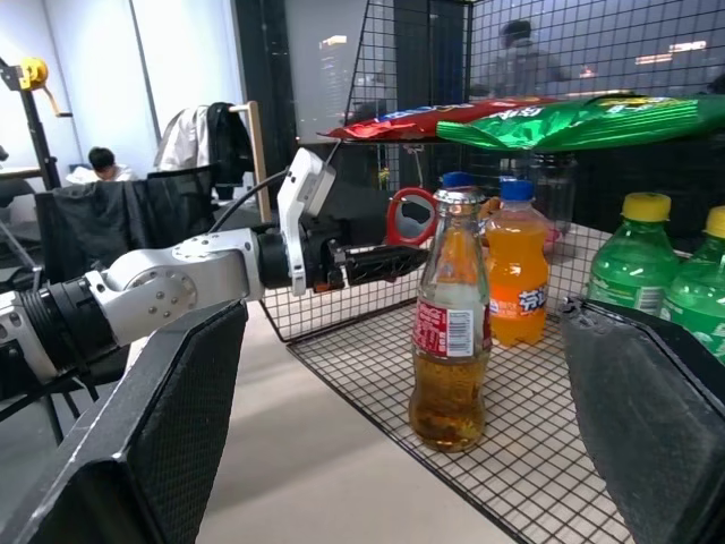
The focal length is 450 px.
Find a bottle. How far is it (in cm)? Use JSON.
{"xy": [451, 331], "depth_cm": 28.9}
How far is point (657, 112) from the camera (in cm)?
19.5
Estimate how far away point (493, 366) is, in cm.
40.9
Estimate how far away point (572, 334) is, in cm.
9.3
